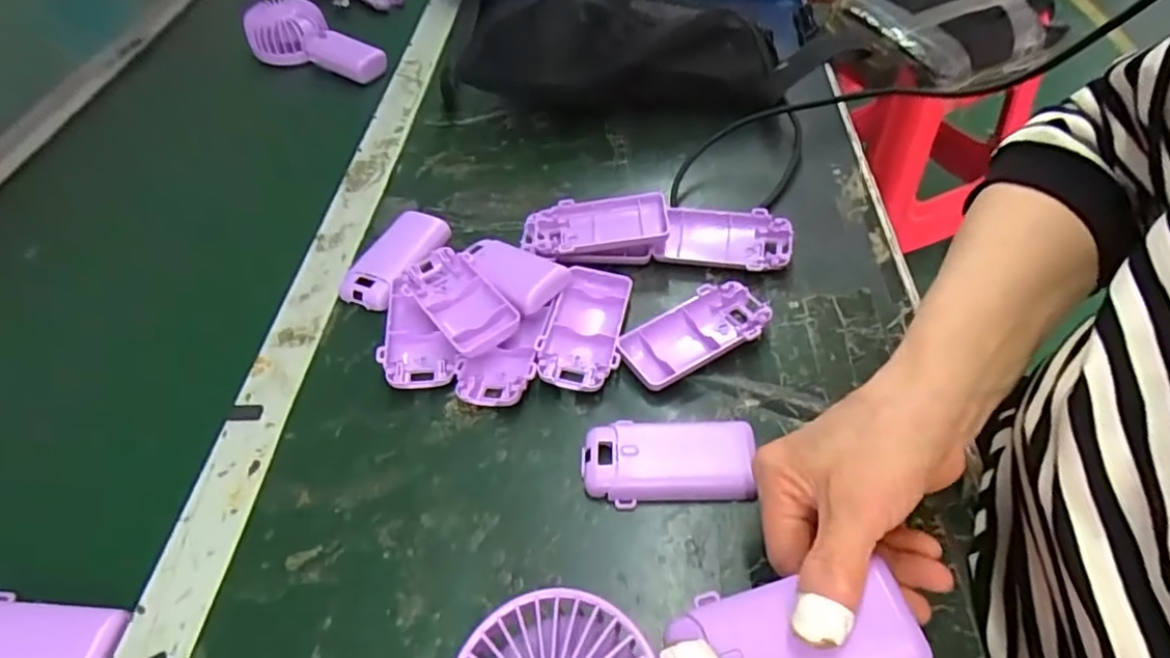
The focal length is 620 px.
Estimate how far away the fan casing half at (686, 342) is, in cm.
39.3
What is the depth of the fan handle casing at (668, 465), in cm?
33.9
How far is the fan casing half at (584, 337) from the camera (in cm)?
40.1
